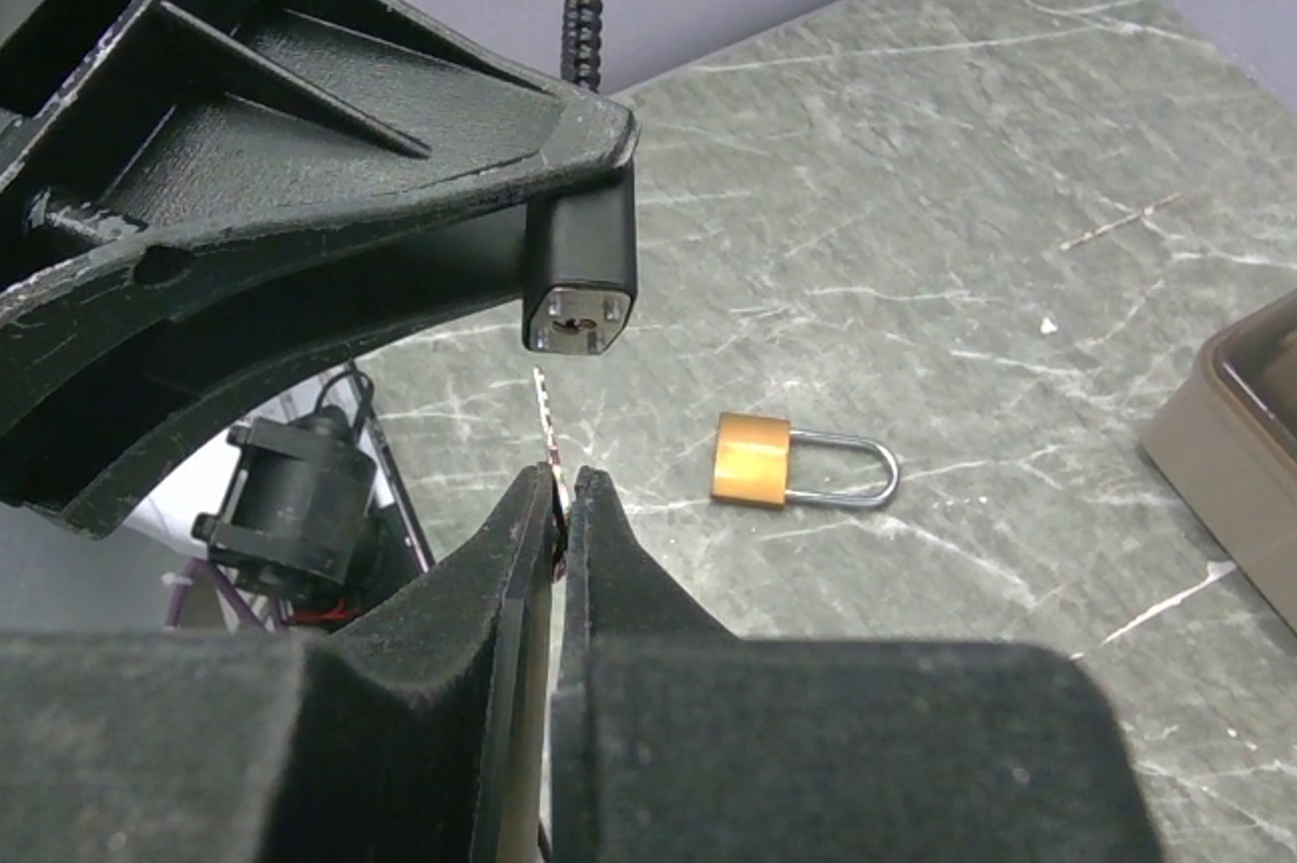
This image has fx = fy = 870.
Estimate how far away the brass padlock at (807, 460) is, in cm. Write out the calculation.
Real span ≈ 4.7 cm
Opposite edges: (801, 503), (812, 431)
Span in pixels = √((812 − 801)² + (503 − 431)²) = 73 px
Depth = focal length × real span ÷ span in pixels = 870 × 4.7 ÷ 73 = 56.0 cm
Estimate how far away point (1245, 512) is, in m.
0.474
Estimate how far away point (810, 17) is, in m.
0.725
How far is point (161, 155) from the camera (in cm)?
14.9
